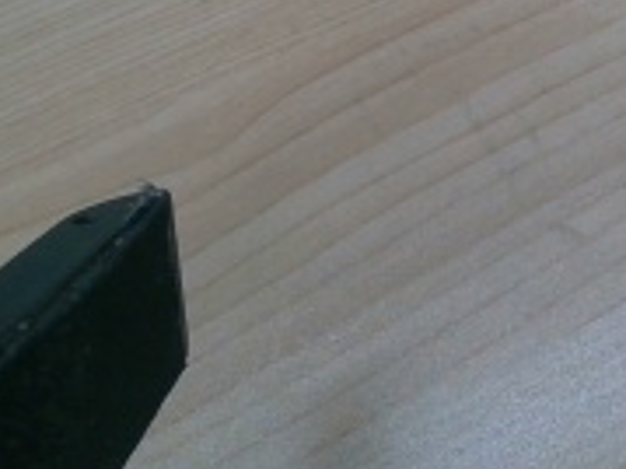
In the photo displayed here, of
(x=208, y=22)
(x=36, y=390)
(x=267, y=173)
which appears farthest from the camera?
(x=208, y=22)

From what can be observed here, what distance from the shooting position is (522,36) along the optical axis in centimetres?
16.0

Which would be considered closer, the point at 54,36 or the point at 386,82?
the point at 386,82

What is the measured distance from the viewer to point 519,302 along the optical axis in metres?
0.14

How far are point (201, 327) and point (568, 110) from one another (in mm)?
84

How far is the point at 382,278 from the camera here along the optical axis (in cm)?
14.5

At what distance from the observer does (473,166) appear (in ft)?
0.49

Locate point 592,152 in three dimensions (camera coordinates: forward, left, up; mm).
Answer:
(143, -55, 16)

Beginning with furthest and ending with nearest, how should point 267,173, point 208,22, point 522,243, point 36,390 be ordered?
point 208,22 > point 267,173 > point 522,243 > point 36,390

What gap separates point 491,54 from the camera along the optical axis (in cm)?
16.0

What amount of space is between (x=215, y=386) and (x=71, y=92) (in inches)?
3.26

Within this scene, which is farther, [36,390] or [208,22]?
[208,22]

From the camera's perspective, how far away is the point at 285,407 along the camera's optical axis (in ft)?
0.46

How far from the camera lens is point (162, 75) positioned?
0.597 ft

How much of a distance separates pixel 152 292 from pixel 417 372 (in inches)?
2.31

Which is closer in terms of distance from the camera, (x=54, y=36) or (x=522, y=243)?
(x=522, y=243)

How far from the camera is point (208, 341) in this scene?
150mm

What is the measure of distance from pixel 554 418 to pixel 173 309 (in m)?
0.07

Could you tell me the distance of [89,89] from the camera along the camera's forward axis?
0.610 feet

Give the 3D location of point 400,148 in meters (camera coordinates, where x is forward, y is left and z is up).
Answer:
(0.156, -0.018, 0.018)

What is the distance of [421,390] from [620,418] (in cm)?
3.4

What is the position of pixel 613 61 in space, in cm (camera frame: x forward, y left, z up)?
(15.1, -6.3, 3.6)
